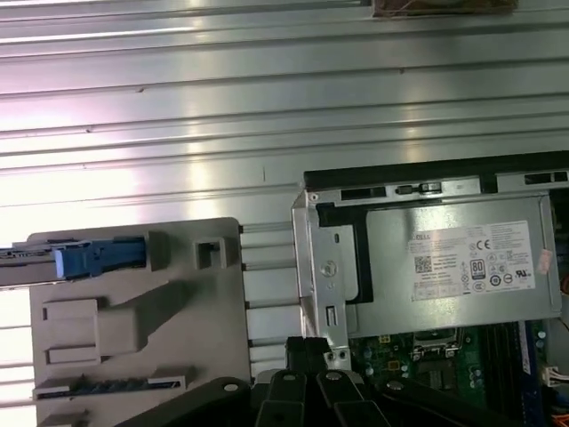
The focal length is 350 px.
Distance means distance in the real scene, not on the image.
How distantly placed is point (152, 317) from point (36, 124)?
0.871 ft

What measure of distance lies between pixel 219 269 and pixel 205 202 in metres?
0.071

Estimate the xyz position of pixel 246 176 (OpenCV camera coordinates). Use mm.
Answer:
(-38, -44, 374)

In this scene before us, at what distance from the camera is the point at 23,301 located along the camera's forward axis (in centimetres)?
36.4

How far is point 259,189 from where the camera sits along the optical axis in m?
0.373

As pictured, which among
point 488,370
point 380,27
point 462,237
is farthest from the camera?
point 380,27

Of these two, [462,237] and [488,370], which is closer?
[462,237]

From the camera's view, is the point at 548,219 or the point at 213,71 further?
the point at 213,71

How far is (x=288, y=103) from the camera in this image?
1.240ft

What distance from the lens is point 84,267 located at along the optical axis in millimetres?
219

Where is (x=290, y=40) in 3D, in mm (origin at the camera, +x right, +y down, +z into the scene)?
(8, -193, 380)

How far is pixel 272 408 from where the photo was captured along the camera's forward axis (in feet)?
0.304

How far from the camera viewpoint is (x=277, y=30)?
1.248ft

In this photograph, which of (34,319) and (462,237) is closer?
(462,237)

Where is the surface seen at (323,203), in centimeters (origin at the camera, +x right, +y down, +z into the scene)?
(2.3, -0.9, 20.7)

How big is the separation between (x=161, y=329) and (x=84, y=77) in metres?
0.280

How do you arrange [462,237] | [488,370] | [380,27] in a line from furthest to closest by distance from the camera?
[380,27] > [488,370] > [462,237]

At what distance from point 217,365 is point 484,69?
1.405ft

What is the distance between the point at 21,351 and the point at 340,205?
14.66 inches

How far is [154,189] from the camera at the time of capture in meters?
0.371

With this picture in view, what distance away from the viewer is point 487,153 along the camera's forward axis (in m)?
0.381

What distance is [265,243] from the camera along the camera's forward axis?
0.372 m

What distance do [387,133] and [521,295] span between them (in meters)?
0.217
